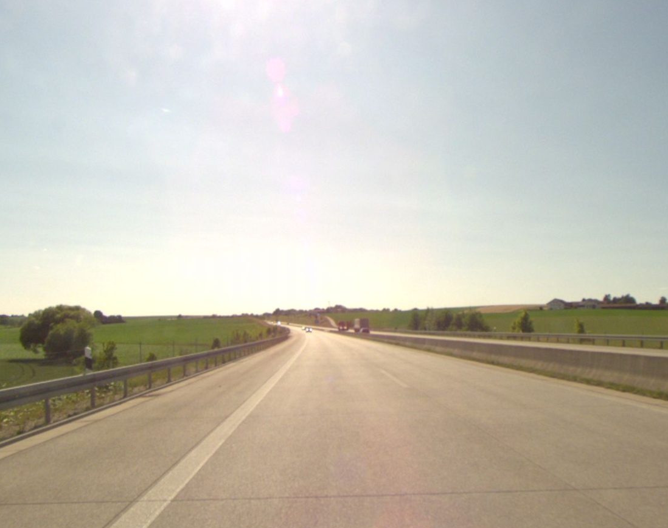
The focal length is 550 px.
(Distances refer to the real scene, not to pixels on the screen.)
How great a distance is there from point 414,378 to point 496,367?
4837 millimetres

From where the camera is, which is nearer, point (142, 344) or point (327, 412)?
point (327, 412)

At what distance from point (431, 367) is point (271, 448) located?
14.8 m

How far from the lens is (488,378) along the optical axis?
16.8 metres

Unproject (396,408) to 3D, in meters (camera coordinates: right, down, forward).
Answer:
(1.25, 2.94, 11.00)

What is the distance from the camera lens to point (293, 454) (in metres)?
7.19

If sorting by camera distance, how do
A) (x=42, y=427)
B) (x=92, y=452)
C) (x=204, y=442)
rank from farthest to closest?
(x=42, y=427) → (x=204, y=442) → (x=92, y=452)

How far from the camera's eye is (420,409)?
10.7 meters

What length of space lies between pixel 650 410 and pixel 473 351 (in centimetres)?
1550

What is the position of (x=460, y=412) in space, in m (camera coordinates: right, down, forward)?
(2.41, 2.85, 10.36)

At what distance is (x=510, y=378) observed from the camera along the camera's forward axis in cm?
1637

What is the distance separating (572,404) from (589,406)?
33cm

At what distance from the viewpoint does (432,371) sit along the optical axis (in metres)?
19.7

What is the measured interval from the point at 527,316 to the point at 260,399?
58.6m

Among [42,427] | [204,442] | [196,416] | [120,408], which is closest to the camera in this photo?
[204,442]

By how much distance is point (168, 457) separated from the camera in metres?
7.16

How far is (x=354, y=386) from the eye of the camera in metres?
15.3

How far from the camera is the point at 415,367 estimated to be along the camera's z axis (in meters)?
21.6

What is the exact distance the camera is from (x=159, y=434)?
893cm

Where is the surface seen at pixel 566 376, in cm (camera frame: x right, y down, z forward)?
(638, 313, 1511)

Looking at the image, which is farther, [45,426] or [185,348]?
[185,348]

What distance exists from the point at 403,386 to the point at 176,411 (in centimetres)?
644
